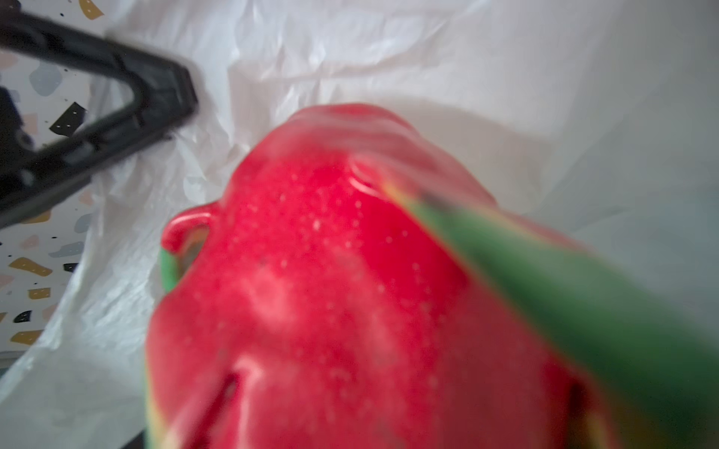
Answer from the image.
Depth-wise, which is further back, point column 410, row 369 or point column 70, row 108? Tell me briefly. Point column 70, row 108, it's more distant.
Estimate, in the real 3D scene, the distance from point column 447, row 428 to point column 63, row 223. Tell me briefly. About 590mm.
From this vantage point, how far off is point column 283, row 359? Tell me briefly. Depth: 66mm.
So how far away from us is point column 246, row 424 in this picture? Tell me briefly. The depth is 61mm.
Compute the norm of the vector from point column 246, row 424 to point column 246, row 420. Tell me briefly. It comes to 1mm.
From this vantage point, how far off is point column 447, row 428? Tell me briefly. 61mm.
